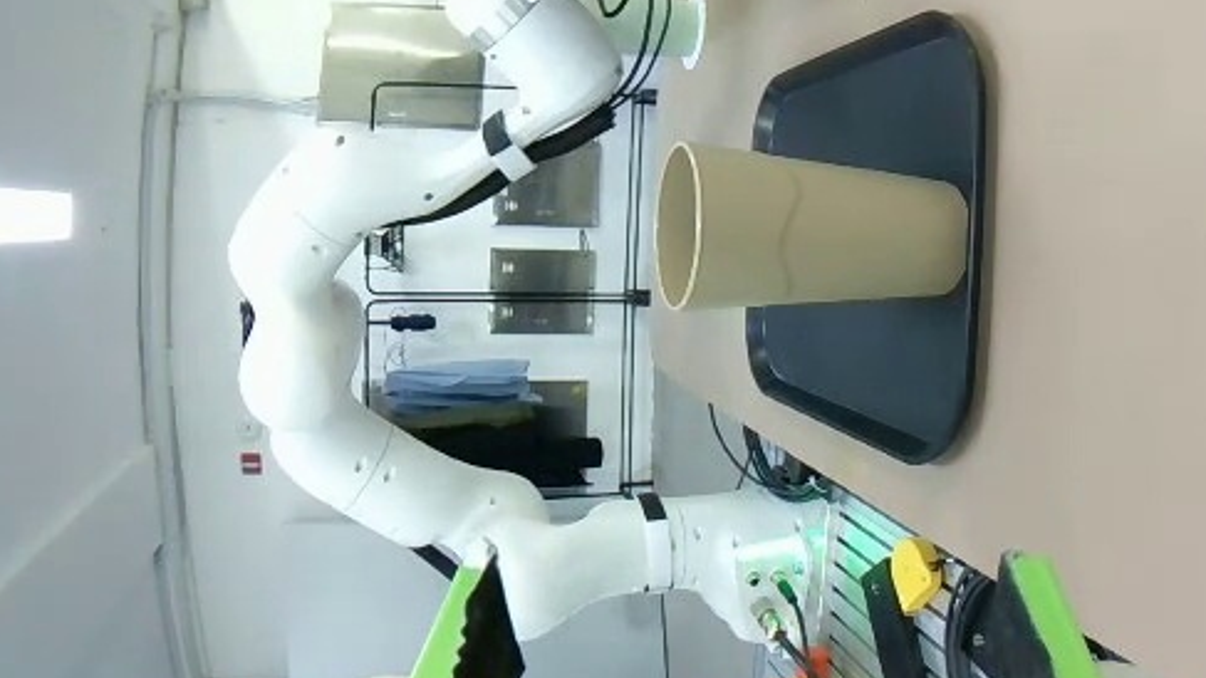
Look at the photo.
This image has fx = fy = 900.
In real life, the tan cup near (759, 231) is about 169 mm long.
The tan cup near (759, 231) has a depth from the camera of 427 mm.
